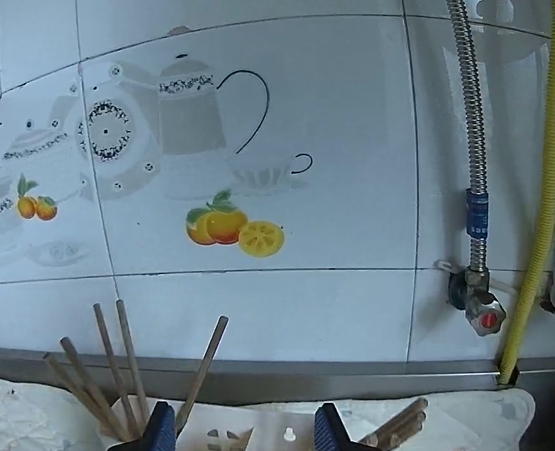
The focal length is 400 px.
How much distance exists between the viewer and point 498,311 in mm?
307

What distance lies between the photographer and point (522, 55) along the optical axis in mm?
318

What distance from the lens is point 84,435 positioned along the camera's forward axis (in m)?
0.440

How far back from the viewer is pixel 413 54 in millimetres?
338

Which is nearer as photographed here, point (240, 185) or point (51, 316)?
point (240, 185)

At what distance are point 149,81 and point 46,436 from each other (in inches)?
19.23

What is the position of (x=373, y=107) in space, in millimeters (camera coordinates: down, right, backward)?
(-114, 90, -355)

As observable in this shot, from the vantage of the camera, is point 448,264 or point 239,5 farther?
point 448,264

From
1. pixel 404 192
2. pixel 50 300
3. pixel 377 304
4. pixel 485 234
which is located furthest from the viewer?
pixel 50 300

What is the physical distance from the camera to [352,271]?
1.296 feet

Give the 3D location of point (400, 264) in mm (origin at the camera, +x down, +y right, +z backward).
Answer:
(35, 125, -386)

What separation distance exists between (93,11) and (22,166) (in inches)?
8.04

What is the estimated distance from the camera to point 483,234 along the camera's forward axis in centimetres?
32.8

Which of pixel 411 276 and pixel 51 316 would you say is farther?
pixel 51 316

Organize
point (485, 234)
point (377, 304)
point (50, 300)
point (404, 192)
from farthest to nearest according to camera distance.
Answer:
point (50, 300), point (377, 304), point (404, 192), point (485, 234)

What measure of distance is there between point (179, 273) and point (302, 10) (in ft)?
0.991

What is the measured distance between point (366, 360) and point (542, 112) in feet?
1.098

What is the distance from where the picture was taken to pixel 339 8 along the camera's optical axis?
33.5 centimetres

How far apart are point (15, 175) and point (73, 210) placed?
0.102 m

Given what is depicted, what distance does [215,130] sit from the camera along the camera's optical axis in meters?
0.378

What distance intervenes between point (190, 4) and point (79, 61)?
13.5 cm

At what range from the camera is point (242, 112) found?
0.371 metres

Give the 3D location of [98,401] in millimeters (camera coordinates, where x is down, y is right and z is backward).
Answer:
(127, -134, -251)
